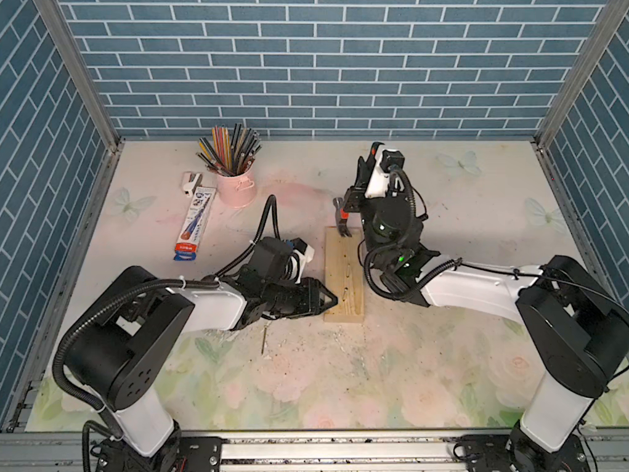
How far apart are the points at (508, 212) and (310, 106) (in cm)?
55.5
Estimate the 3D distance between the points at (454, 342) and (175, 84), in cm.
86.9
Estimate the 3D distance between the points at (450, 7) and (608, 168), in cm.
50.3
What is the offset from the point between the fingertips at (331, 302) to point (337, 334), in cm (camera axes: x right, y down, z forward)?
1.3, 6.0, -1.2
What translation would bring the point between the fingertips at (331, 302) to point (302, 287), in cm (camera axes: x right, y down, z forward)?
-5.5, -4.8, -7.3
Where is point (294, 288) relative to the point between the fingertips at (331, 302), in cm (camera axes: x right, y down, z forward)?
-7.0, -4.7, -8.0
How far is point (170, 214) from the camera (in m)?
1.077
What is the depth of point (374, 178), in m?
0.747
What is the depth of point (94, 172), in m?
1.201
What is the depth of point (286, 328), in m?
0.908
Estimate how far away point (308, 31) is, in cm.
101.8
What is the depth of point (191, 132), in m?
1.257
